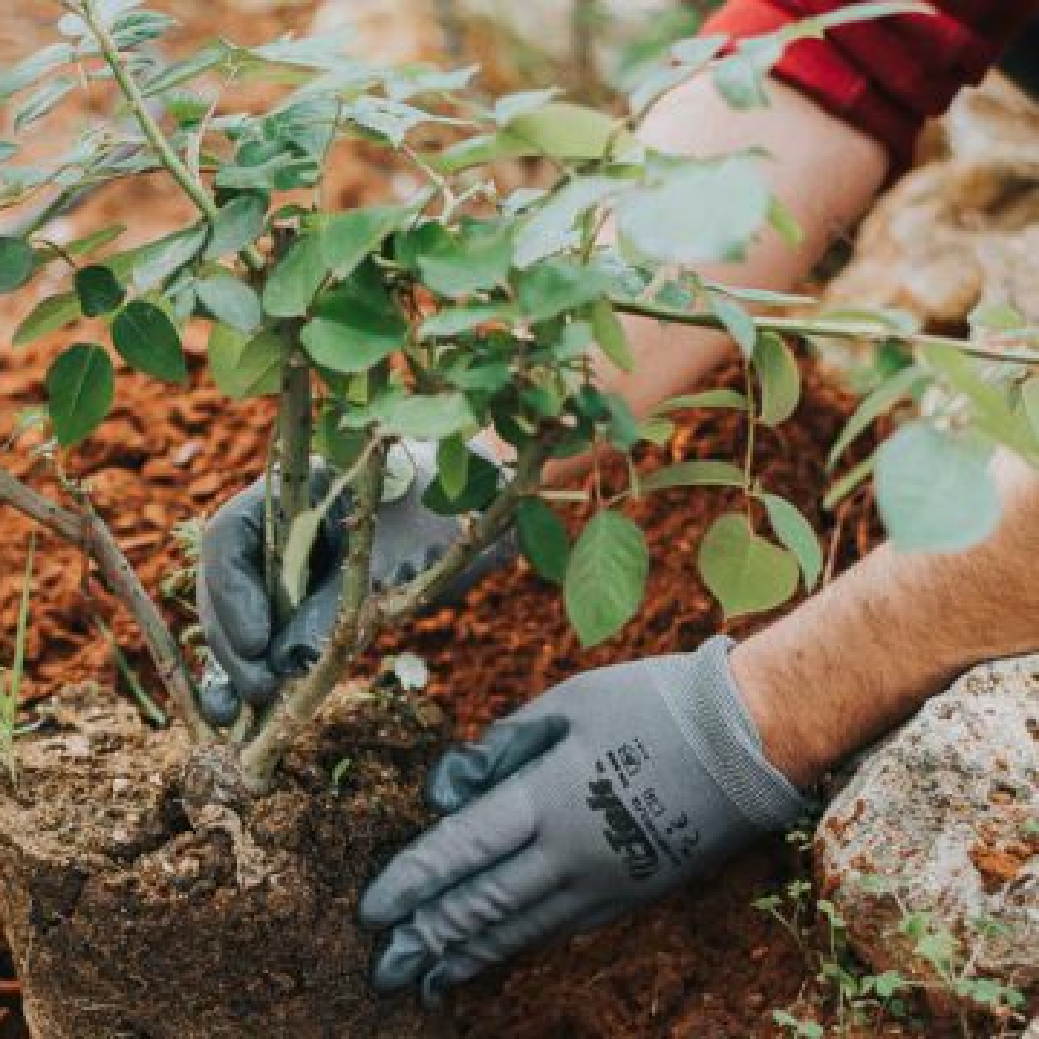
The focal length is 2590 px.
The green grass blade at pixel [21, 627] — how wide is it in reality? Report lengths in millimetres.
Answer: 4
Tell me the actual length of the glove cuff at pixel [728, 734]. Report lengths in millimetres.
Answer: 89
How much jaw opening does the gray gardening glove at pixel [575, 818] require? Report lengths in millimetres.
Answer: 102
